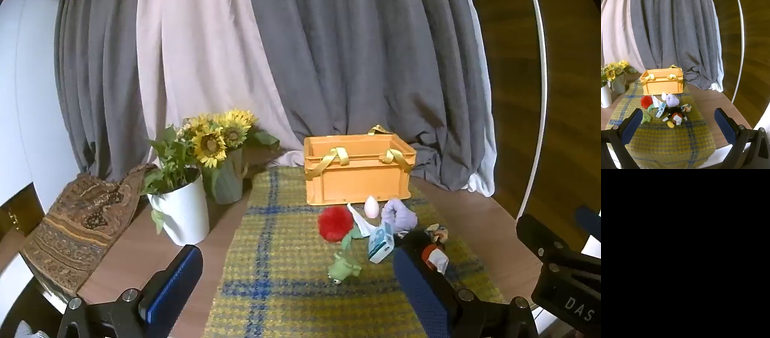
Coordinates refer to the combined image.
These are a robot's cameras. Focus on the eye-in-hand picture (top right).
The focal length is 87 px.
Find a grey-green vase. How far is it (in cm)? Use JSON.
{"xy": [618, 85], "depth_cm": 58.3}
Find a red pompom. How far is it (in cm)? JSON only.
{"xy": [646, 101], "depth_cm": 44.1}
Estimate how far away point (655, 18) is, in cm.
52.8
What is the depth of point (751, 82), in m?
0.315
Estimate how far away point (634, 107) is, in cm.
46.7
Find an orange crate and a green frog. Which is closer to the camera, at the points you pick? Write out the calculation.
Orange crate: pixel (663, 82), depth: about 57.2 cm
Green frog: pixel (646, 117), depth: about 36.3 cm
Comparison: 36.3 < 57.2
Closer: green frog
